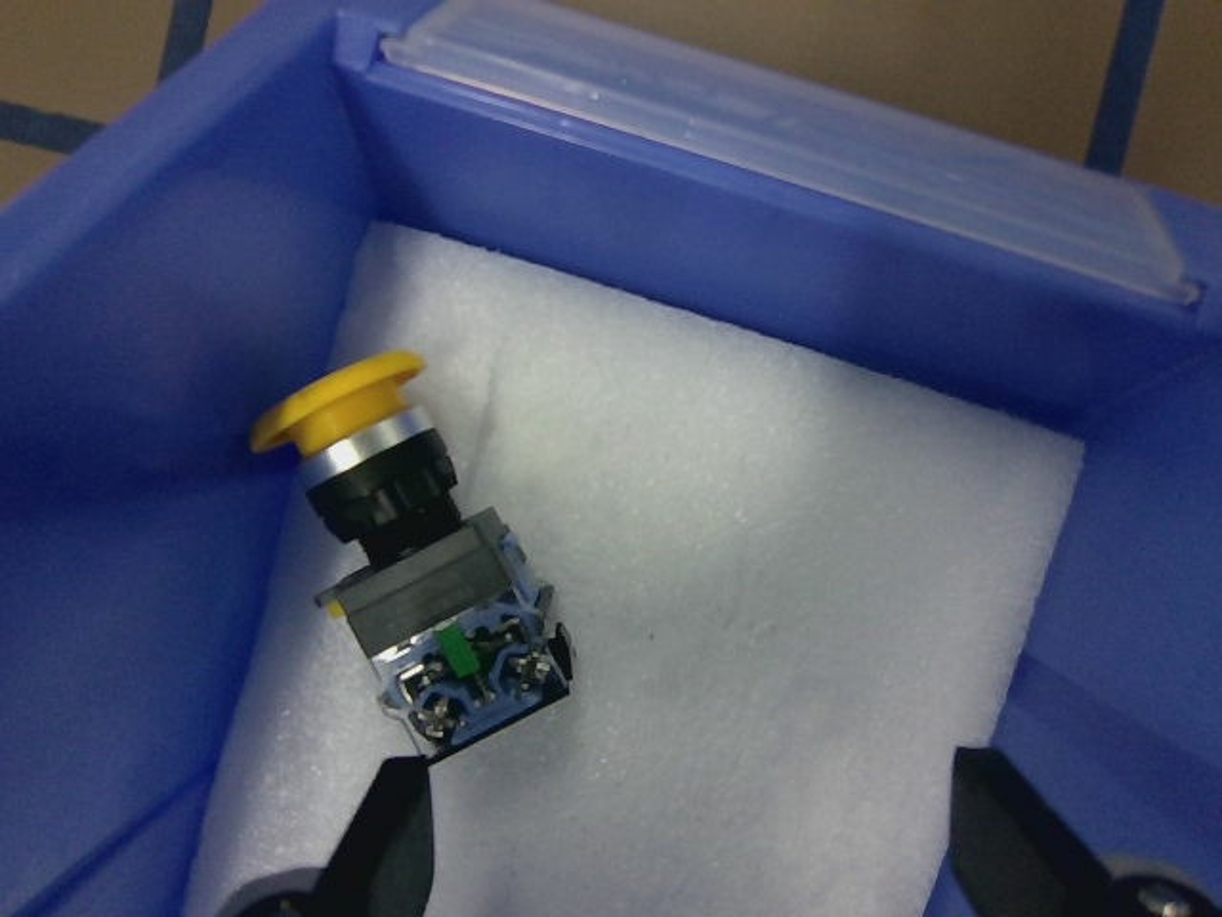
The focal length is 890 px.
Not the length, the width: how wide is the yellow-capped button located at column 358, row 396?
about 13 mm

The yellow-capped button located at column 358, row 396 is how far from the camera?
about 187 mm

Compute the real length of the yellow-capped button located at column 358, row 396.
about 42 mm

